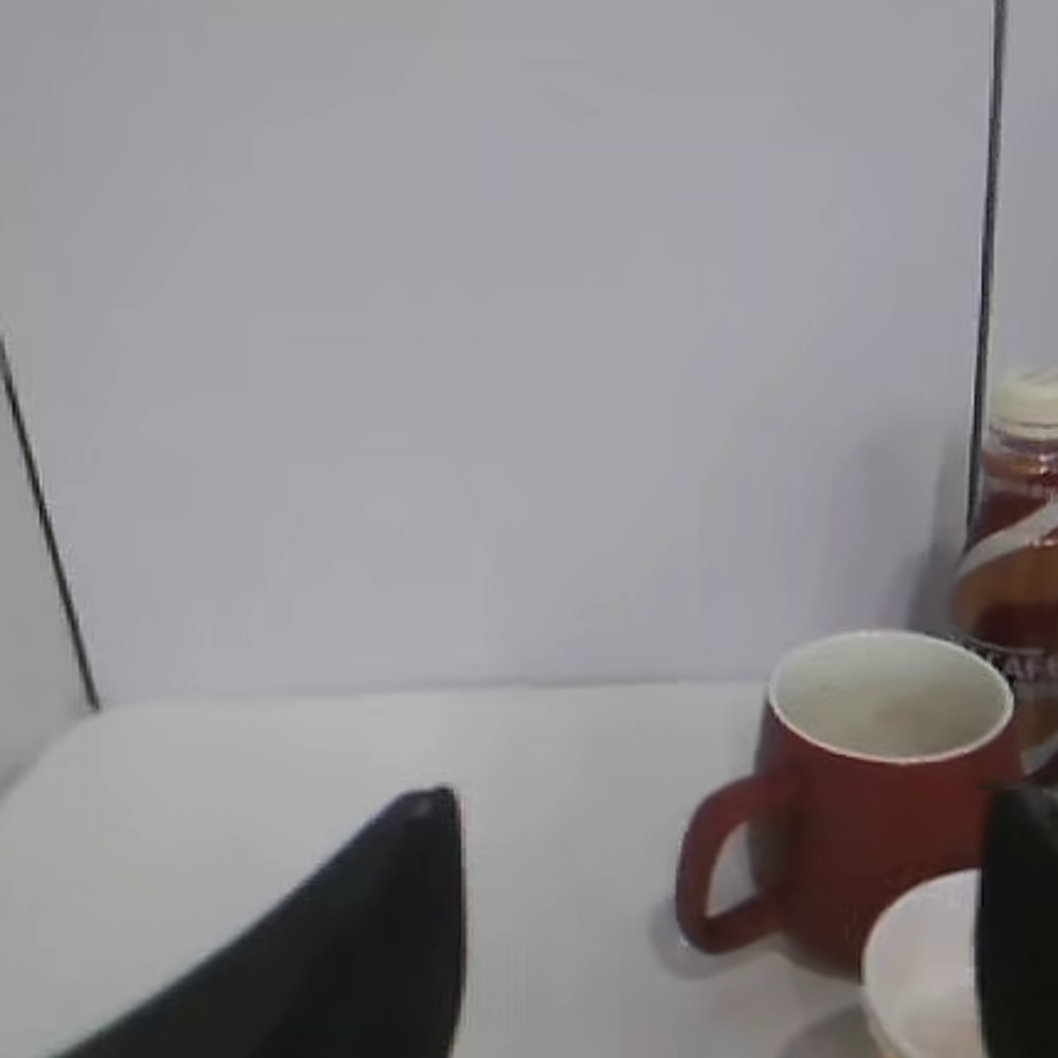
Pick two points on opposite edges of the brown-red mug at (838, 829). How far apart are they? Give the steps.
Real size: about 11.0 cm
Edge pixels: (780, 934), (945, 642)
Size in the image = sqrt((945 - 780)^2 + (934 - 642)^2) = 335 px
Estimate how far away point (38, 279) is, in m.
0.476
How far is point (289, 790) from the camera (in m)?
0.477
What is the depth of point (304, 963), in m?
0.081
